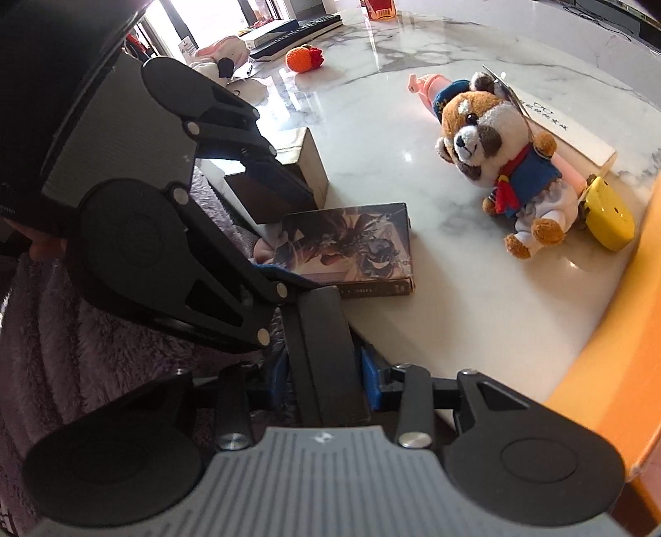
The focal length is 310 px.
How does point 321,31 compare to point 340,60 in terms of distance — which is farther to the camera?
point 321,31

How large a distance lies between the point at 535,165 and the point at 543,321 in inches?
3.79

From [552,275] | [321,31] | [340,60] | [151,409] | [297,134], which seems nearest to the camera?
[151,409]

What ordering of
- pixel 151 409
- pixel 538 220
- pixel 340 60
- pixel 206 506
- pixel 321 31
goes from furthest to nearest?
pixel 321 31
pixel 340 60
pixel 538 220
pixel 151 409
pixel 206 506

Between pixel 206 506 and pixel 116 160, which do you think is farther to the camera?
pixel 116 160

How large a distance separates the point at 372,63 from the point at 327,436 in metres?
0.464

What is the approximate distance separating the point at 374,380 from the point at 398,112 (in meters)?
0.286

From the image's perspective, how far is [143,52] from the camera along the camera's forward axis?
3.740 ft

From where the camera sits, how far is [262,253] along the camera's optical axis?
240mm

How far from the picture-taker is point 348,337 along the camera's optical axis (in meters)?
0.136

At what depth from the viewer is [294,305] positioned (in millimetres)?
142

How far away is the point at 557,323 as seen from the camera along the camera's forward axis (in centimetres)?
15.3

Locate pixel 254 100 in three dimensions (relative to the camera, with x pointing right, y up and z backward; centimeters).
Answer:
(-10.2, 26.1, -39.0)

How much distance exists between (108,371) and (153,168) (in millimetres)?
96

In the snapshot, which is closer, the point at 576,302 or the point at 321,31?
the point at 576,302

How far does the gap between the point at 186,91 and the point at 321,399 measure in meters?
0.157

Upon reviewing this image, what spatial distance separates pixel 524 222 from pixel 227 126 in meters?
0.185

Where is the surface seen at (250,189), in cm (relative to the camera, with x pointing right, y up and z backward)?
(-5.4, 6.6, -21.6)

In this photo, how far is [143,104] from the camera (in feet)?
0.315

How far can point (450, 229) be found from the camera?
20.5 centimetres

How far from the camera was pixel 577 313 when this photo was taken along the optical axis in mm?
150

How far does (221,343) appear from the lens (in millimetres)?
111

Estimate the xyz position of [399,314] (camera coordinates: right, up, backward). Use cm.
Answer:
(4.6, -2.2, -18.8)
